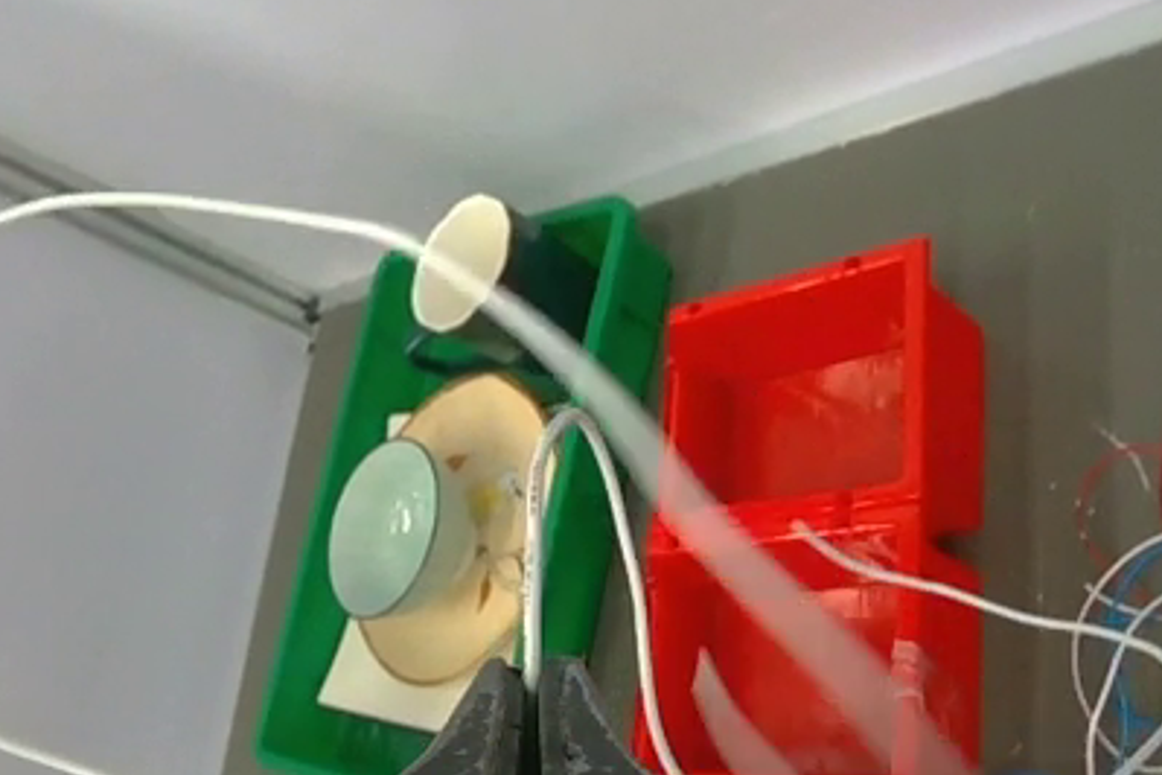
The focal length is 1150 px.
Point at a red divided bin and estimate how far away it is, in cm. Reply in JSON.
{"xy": [834, 380], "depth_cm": 59.2}
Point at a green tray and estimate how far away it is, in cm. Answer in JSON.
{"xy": [315, 744], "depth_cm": 77.6}
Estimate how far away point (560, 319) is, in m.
0.67
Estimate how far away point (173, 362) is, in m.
0.97
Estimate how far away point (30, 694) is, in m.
0.87
